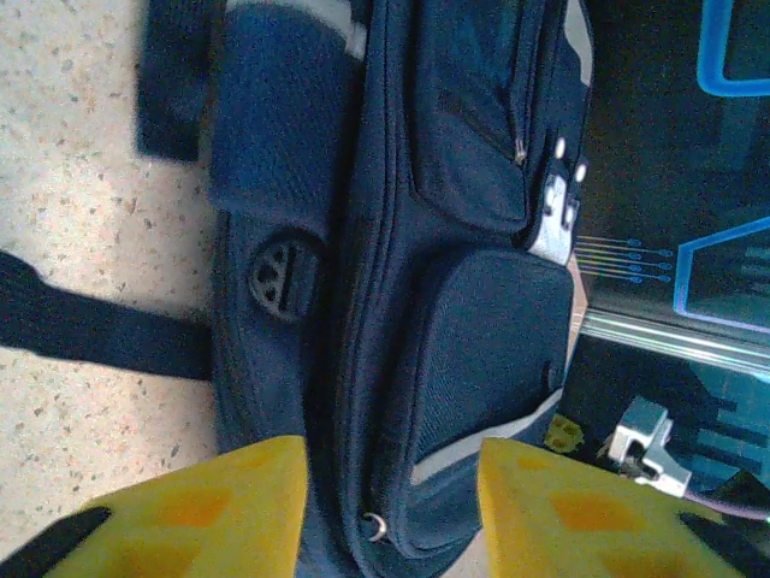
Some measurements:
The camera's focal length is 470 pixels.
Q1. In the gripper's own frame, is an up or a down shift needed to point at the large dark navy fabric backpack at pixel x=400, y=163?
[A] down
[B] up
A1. B

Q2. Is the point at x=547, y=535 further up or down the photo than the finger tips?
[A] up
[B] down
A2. B

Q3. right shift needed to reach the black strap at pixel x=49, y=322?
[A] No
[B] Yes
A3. A

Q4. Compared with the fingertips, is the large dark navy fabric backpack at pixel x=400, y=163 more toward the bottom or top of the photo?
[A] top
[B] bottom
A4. A

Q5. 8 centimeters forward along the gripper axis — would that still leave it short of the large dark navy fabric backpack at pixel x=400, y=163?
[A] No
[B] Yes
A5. B

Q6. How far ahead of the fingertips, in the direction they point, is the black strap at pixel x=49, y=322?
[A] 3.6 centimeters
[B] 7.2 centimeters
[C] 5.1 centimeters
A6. B

